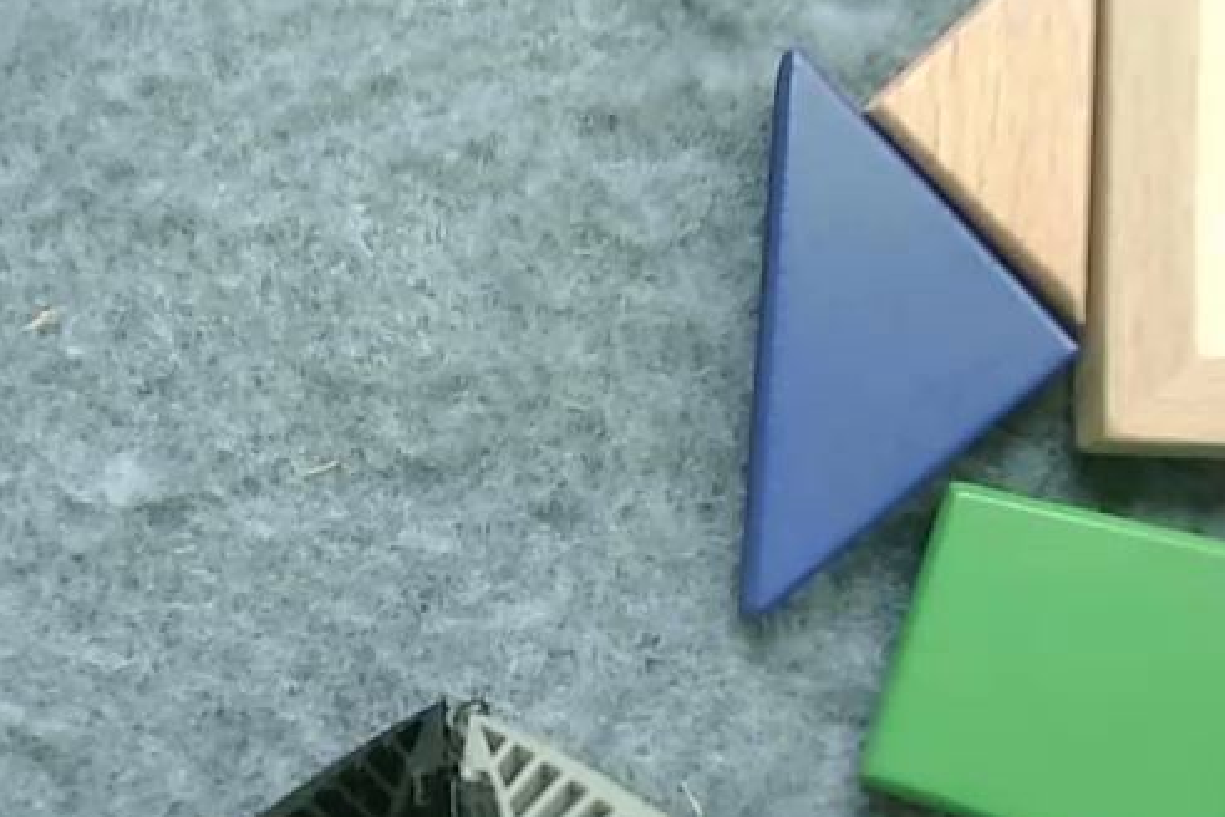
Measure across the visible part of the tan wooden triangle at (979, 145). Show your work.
True size ≈ 2.0 cm
Edge pixels: (898, 143), (1090, 149)
Size in pixels = √((1090 - 898)² + (149 - 143)²) = 192 px
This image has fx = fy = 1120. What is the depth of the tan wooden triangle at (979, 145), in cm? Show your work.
Depth = focal length × true size / size in pixels = 1120 × 2.0 / 192 = 11.7 cm
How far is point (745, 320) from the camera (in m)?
0.134
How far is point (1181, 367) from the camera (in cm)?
12.1
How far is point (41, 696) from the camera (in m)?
0.139
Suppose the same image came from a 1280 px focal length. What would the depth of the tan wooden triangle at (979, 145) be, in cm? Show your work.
Depth = focal length × true size / size in pixels = 1280 × 2.0 / 192 = 13.3 cm
